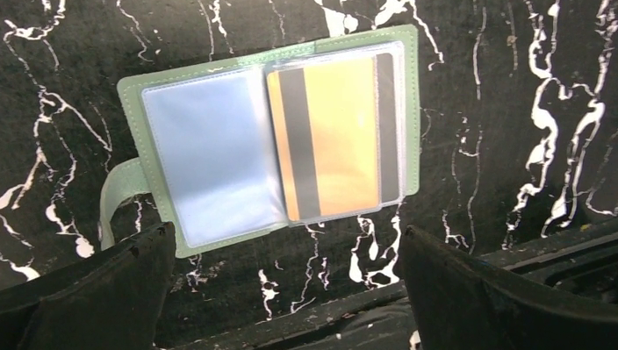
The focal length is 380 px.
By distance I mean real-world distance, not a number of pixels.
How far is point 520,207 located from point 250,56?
0.237 meters

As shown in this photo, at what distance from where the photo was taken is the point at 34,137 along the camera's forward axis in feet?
0.585

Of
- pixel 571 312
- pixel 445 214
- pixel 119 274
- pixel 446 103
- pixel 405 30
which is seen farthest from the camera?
pixel 445 214

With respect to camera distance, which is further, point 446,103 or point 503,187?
point 503,187

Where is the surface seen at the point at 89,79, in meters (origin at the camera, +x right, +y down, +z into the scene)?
(-0.105, -0.046, 0.177)

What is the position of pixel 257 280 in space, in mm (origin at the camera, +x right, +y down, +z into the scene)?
(-34, 70, 249)

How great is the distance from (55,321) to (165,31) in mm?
148

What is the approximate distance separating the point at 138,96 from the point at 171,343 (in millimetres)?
166

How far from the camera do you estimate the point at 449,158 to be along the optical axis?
260 mm

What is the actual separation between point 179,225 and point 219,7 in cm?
11.5

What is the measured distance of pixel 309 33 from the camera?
0.202 metres

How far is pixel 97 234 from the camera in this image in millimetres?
204

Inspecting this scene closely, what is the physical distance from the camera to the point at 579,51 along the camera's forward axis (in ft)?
0.857

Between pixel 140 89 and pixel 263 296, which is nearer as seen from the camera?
pixel 140 89

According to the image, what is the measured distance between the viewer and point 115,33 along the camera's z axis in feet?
0.571

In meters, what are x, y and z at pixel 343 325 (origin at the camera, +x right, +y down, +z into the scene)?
(0.027, 0.117, 0.293)

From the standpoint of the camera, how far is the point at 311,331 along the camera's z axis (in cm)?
28.4

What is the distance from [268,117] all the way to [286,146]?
1.8 cm

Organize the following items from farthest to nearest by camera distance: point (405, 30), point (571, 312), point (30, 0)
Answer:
point (405, 30) > point (30, 0) > point (571, 312)

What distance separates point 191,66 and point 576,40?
24.6 centimetres

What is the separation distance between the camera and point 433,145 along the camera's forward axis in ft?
0.829

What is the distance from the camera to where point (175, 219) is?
20.6 cm

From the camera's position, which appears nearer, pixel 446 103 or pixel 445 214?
pixel 446 103
